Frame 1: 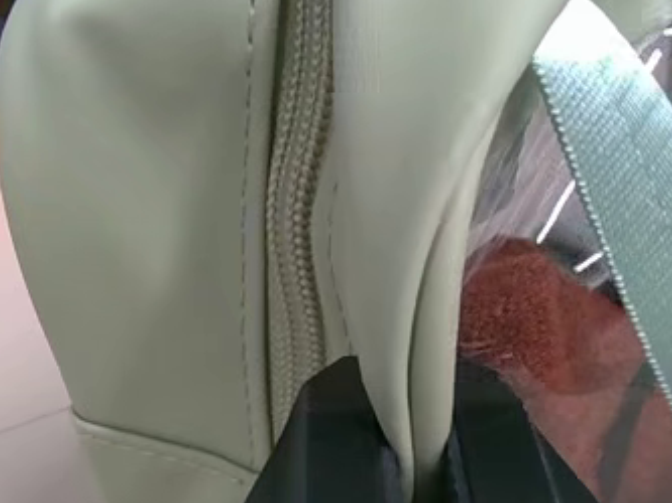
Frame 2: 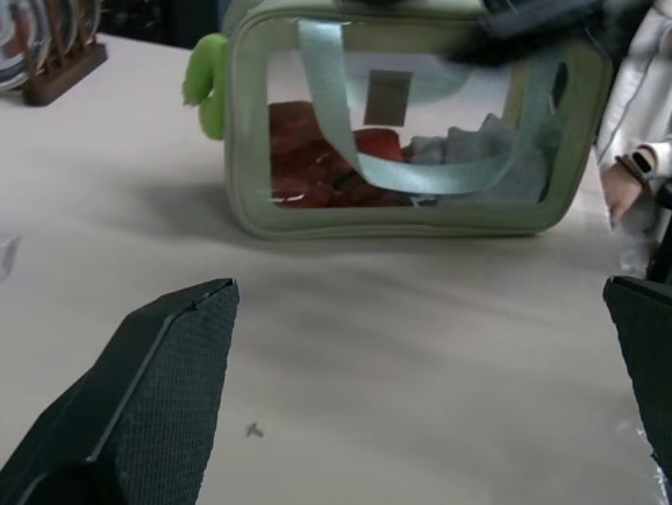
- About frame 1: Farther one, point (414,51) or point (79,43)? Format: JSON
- {"answer": "point (79,43)"}
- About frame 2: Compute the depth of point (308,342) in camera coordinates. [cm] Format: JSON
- {"answer_cm": 29.7}
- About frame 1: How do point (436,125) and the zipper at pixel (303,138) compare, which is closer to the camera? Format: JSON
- {"answer": "point (436,125)"}
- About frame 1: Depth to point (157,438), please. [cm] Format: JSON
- {"answer_cm": 13.3}
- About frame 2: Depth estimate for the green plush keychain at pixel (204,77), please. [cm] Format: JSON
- {"answer_cm": 37.6}
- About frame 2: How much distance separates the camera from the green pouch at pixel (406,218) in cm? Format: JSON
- {"answer_cm": 38.7}
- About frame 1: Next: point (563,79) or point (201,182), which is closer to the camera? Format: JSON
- {"answer": "point (563,79)"}
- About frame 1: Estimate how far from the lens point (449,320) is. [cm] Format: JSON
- {"answer_cm": 7.1}
